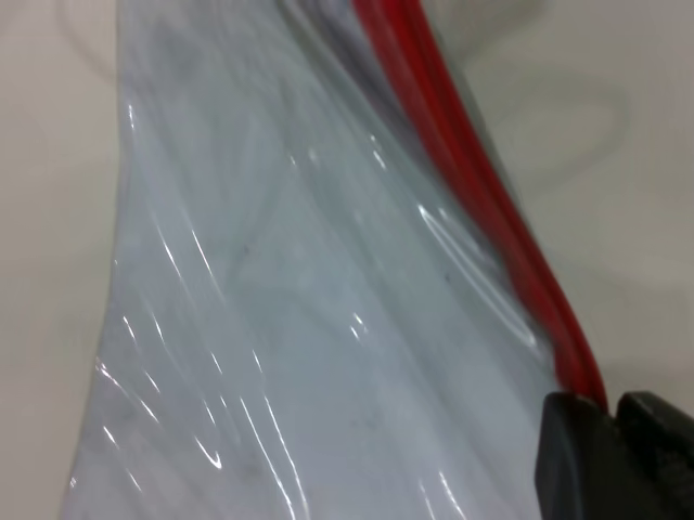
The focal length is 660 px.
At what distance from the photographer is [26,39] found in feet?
1.054

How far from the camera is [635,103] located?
0.753 ft

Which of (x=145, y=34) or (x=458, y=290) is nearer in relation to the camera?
(x=458, y=290)

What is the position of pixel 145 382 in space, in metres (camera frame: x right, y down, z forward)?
(-0.078, 0.047, 0.266)

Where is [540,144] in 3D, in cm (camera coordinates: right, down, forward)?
(7.1, -4.3, 23.6)

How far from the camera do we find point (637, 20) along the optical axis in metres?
0.235

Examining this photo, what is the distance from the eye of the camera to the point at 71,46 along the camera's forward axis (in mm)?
312

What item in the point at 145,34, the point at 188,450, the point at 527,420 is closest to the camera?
the point at 527,420

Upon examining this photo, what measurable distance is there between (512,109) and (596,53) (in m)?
0.034

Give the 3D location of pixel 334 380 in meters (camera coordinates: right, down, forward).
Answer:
(-0.002, 0.043, 0.243)

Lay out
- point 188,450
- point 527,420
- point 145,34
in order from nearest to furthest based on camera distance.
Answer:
point 527,420 < point 188,450 < point 145,34

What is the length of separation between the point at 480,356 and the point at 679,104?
109mm

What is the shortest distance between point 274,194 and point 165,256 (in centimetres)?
5.4

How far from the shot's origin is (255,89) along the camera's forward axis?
0.902 ft

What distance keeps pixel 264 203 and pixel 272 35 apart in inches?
2.83

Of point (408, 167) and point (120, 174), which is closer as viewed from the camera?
point (408, 167)

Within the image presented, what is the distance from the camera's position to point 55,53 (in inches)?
12.35

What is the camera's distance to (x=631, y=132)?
228mm

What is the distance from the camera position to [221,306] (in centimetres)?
26.2

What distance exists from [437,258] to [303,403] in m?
0.073

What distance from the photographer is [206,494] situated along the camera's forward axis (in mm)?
250

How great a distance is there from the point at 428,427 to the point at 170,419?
0.334 feet
